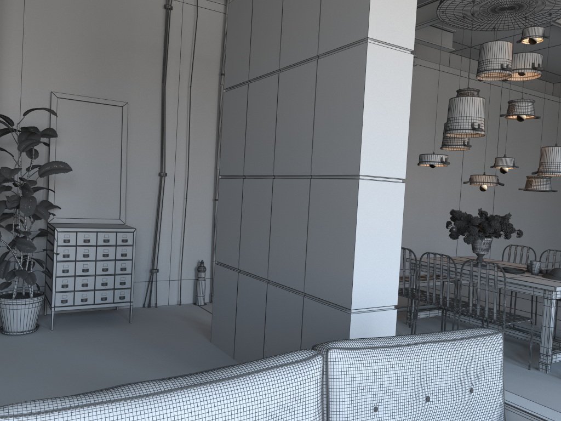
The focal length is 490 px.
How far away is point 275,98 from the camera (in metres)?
3.80

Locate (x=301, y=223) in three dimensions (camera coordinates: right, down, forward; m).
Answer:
(0.15, 0.09, 3.44)

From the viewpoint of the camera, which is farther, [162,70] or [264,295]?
[162,70]

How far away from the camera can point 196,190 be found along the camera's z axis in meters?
6.23

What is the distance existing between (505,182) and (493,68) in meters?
5.35

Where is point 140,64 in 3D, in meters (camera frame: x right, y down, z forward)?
(-1.66, -1.73, 5.77)

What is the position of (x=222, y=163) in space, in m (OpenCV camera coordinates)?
(-0.55, -0.45, 4.61)

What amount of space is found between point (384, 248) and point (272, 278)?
1043 millimetres

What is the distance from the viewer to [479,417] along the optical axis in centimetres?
204

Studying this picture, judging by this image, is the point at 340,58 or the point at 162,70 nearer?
the point at 340,58

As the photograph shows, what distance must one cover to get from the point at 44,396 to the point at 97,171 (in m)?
2.79

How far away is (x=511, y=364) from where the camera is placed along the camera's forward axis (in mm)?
4555

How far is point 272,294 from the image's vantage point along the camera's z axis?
3.75 m

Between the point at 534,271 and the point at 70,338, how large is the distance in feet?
15.2

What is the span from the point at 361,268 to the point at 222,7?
181 inches

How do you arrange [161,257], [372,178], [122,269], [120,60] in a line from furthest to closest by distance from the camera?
[161,257], [120,60], [122,269], [372,178]

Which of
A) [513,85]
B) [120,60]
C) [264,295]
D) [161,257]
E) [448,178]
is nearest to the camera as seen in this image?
[264,295]

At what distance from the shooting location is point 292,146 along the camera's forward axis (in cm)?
357

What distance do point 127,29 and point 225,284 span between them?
3.29 meters

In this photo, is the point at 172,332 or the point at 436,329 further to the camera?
the point at 436,329

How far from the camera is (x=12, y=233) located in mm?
4681

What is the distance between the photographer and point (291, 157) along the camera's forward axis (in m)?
3.57

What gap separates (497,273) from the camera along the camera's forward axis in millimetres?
4248
